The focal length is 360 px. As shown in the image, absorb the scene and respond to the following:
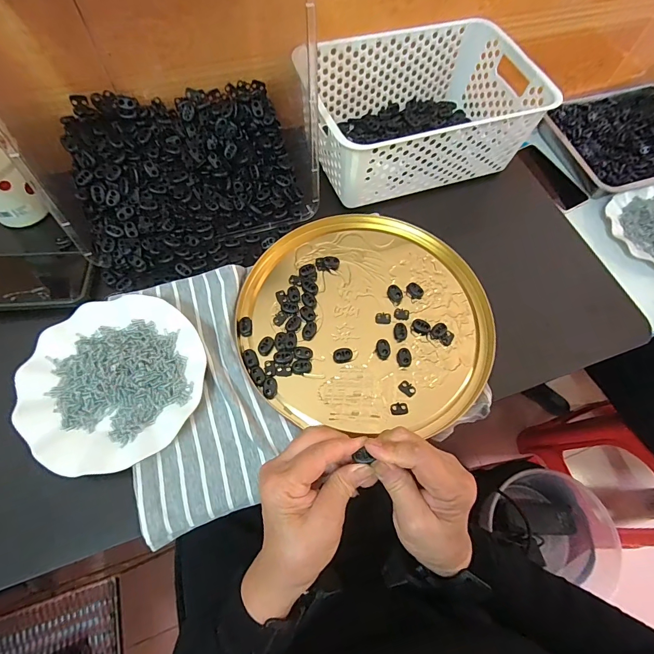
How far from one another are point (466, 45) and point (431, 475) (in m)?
0.640

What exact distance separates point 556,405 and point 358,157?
3.711ft

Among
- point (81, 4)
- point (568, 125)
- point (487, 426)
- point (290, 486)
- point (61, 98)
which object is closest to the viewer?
point (290, 486)

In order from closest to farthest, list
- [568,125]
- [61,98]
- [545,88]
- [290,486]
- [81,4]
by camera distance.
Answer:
[290,486]
[81,4]
[61,98]
[545,88]
[568,125]

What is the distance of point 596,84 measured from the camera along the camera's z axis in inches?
29.71

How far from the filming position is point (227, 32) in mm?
464

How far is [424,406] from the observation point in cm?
39.6

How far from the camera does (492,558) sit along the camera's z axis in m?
0.301

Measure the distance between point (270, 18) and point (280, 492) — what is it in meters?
0.549

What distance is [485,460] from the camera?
44.34 inches

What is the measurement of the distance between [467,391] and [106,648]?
2.515 feet

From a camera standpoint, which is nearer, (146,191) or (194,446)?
(194,446)

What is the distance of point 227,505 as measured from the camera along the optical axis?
1.142 ft

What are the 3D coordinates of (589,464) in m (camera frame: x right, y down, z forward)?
(0.857, 0.452, 1.181)

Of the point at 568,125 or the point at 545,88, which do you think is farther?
the point at 568,125

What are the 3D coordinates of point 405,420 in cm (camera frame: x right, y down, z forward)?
(8.4, 10.1, 38.8)

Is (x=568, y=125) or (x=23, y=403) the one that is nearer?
(x=23, y=403)

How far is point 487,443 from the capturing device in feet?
4.057

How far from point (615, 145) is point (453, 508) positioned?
2.734ft

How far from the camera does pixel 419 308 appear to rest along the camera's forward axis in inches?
17.62

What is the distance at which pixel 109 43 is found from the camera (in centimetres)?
41.9

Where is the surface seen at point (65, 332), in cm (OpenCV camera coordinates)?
(-28.8, 0.8, 39.6)

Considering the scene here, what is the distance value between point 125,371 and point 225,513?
0.177 m
